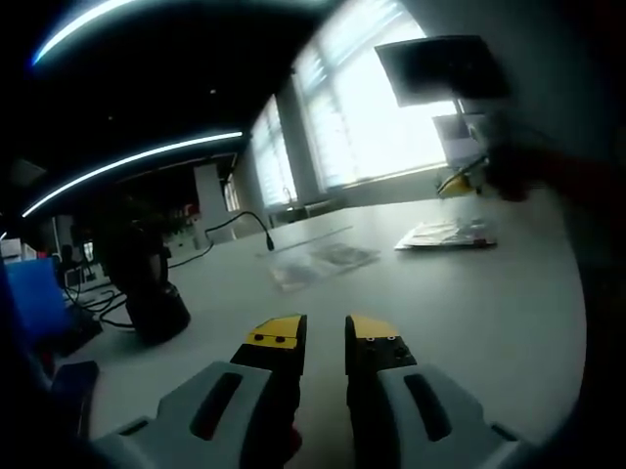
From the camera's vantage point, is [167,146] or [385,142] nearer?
[385,142]

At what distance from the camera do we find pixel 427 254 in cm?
27.5

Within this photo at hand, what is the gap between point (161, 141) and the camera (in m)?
2.37

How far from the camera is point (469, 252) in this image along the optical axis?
22.8 centimetres

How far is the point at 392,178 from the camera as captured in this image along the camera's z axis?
58.12 inches

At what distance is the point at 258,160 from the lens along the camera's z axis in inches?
151.15

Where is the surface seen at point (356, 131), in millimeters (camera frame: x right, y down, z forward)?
(317, -910, 1637)

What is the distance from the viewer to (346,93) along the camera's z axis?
155.0 centimetres

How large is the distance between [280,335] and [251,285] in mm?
273

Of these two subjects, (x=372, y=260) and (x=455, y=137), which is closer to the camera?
(x=372, y=260)

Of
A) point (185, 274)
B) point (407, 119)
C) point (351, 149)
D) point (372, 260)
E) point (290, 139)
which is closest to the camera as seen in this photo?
point (372, 260)

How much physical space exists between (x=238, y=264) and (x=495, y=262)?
550 mm

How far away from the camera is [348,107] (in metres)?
1.60

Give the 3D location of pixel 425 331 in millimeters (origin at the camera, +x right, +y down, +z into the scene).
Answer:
(81, 74, 132)

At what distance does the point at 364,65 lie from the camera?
4.190 feet

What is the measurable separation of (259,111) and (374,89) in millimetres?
2590

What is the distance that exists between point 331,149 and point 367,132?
1.760 feet

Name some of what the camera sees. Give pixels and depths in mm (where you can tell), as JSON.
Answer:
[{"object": "black scanner", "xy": [153, 293], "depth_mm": 170}, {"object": "gooseneck microphone", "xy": [265, 230]}]
